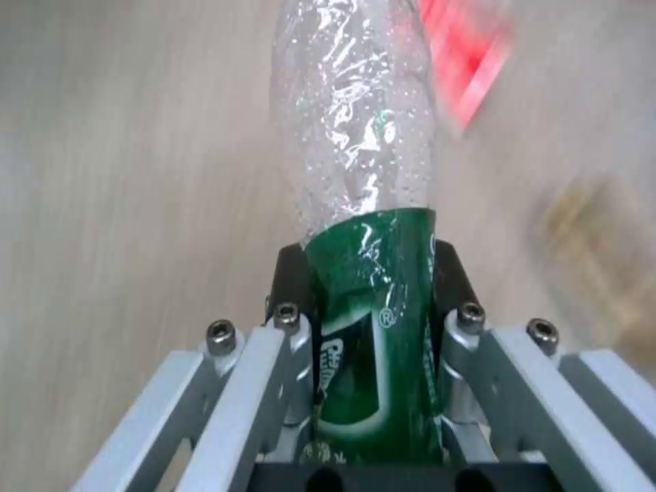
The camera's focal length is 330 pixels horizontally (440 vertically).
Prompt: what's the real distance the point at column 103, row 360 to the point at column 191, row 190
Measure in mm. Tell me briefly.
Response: They're about 126 millimetres apart.

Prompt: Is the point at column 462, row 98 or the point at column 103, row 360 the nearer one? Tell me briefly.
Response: Looks like the point at column 103, row 360.

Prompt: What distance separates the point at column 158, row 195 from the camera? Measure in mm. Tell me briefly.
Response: The point at column 158, row 195 sits about 297 millimetres away.

